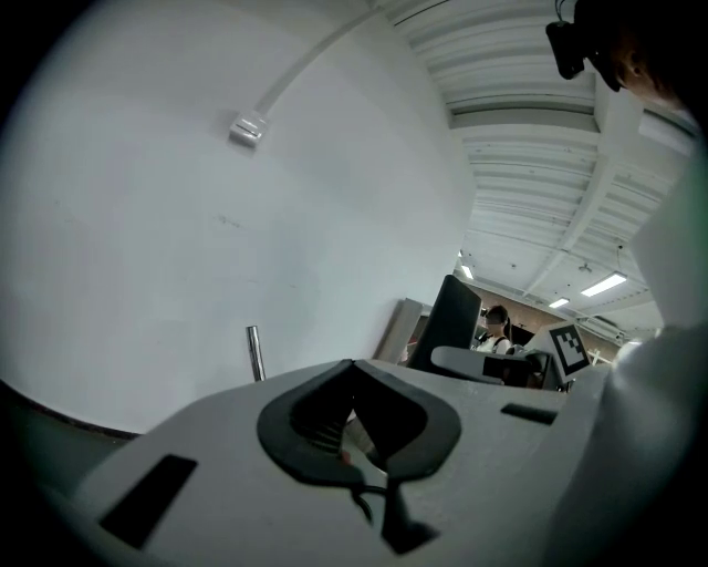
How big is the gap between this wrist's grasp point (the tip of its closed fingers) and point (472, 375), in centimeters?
10.2

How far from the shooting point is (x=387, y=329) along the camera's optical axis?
45.23 inches

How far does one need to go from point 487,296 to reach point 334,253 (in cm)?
698.8

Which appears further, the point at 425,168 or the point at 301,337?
the point at 425,168

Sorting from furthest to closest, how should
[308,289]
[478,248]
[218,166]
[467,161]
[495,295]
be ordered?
[495,295] → [478,248] → [467,161] → [308,289] → [218,166]

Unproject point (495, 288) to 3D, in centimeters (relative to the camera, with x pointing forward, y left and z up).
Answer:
(511.4, -525.3, -25.0)

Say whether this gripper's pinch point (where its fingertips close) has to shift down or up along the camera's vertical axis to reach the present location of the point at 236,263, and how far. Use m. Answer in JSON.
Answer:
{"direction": "up", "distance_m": 0.110}

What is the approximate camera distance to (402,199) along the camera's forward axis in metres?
0.835

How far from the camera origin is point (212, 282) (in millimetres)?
411

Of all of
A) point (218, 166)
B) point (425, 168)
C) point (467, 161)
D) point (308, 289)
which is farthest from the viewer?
point (467, 161)

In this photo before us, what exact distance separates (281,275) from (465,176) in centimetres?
195.2

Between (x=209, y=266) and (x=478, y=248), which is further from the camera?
(x=478, y=248)

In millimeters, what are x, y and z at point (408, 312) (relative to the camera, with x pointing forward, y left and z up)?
(1031, -354, -200)

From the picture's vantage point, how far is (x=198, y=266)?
371mm

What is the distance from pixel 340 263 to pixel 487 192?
236.3 centimetres

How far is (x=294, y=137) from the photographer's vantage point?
422 millimetres

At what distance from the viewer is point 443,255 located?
1435 millimetres

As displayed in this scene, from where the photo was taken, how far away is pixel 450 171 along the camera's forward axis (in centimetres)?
113.0

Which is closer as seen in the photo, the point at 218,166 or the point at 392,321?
the point at 218,166

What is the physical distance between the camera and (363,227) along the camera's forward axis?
72.3cm

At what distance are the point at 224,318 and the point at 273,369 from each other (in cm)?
32.4

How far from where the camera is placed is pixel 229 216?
39.2 cm

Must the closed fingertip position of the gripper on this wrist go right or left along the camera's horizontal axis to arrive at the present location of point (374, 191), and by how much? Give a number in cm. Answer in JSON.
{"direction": "right", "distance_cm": 8.6}

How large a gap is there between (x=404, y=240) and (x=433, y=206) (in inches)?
16.17

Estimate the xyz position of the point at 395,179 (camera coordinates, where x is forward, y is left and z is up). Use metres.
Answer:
(0.756, -0.212, 0.516)

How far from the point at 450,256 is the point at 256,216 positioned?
68.28 inches

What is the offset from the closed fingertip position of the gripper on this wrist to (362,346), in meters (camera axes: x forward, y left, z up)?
(0.896, -0.047, -0.350)
